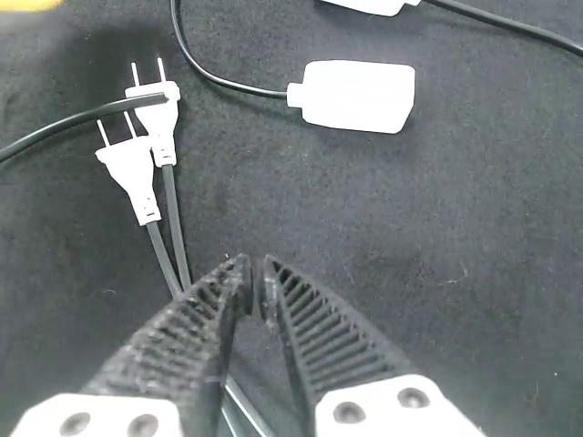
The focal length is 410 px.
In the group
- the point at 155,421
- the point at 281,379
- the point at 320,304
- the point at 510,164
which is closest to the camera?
the point at 155,421

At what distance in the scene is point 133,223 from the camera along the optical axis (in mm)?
189

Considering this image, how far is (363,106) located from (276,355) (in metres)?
0.114

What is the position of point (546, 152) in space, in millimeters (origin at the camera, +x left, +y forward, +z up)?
(-124, 198, 29)

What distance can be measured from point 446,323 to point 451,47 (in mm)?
135

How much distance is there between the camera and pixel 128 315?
181 millimetres

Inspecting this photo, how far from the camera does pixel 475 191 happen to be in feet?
0.636

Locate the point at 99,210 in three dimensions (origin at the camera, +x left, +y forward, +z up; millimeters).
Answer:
(85, 189, 1)

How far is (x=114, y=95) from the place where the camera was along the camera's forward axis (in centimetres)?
20.1

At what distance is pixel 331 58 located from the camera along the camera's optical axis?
0.207 meters

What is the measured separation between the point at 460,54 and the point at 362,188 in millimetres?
87

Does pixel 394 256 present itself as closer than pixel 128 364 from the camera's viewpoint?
No

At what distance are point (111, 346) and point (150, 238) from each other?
0.159 ft

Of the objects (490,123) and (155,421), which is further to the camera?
(490,123)

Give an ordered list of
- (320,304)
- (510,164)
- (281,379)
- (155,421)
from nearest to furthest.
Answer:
(155,421) → (320,304) → (281,379) → (510,164)

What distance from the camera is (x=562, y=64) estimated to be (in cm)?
20.8

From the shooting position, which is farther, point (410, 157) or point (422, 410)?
point (410, 157)

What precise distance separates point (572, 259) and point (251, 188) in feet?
0.490

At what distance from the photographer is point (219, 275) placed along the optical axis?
122 millimetres

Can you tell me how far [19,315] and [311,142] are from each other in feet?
0.497

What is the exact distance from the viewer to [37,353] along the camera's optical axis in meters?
0.177

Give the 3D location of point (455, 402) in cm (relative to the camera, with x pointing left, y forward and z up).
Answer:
(-7.1, 17.4, -8.0)

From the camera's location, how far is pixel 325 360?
3.52 inches
